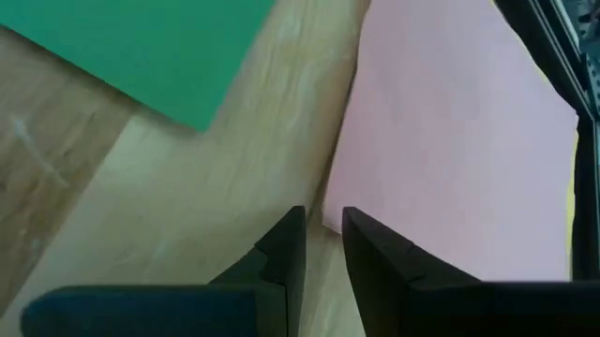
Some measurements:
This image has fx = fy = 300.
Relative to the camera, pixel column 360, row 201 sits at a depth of 13.8 cm.
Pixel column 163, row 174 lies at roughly 9.3 cm from the camera.
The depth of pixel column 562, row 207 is 30.0 cm.
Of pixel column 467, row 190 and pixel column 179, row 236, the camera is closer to pixel column 179, row 236.
